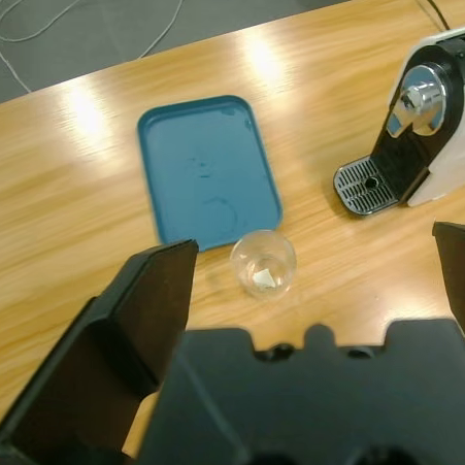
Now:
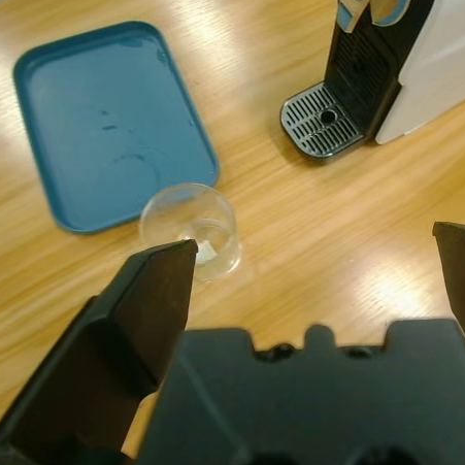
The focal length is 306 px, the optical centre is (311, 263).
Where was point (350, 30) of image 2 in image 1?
[396, 135]
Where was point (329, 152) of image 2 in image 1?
[369, 210]
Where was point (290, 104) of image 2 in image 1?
[342, 171]
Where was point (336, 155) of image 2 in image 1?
[374, 213]
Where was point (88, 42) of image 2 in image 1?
[194, 108]
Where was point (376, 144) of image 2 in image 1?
[408, 206]
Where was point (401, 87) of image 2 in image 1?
[430, 173]
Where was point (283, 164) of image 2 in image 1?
[330, 215]
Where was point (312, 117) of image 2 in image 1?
[359, 182]
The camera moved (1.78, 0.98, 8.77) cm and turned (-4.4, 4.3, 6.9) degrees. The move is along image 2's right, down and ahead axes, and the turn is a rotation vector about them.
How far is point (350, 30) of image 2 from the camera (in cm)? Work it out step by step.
Same point in image 1: (396, 135)
Lens distortion: small
Corrected for the turn = (396, 135) rotated by (4.4, -4.3, -6.9) degrees = (357, 101)
Parallax in y = 101 − 30 = 71 px
Pixels from centre = 101 − 263 = -162 px
Depth = (focal length × move down − pixels from centre × move ahead) ÷ parallax = (306 × 0.98 − (-162) × 8.77) ÷ 71 = (299.88 − (-1420.74)) ÷ 71 = 1720.62 ÷ 71 = 24.2 cm
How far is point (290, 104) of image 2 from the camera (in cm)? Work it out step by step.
Same point in image 1: (342, 171)
Lens distortion: small
Corrected for the turn = (342, 171) rotated by (4.4, -4.3, -6.9) degrees = (307, 143)
Parallax in y = 143 − 104 = 39 px
Pixels from centre = 143 − 263 = -120 px
Depth = (focal length × move down − pixels from centre × move ahead) ÷ parallax = (306 × 0.98 − (-120) × 8.77) ÷ 39 = (299.88 − (-1052.4)) ÷ 39 = 1352.28 ÷ 39 = 34.7 cm
